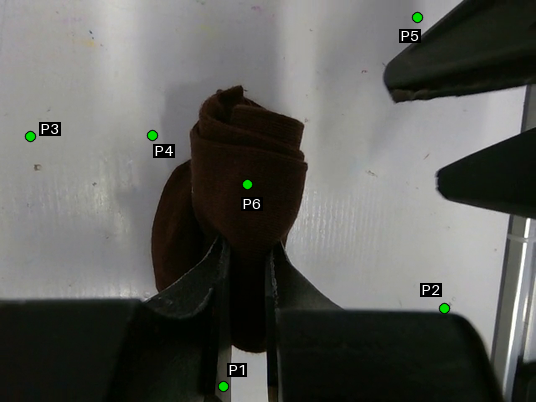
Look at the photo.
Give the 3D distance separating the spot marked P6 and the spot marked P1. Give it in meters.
0.065 meters
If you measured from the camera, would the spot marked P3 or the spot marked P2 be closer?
the spot marked P3
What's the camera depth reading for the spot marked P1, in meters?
0.090 meters
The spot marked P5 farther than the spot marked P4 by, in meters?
0.031 meters
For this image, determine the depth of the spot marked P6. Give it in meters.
0.121 meters
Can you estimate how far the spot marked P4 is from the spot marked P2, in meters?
0.213 meters
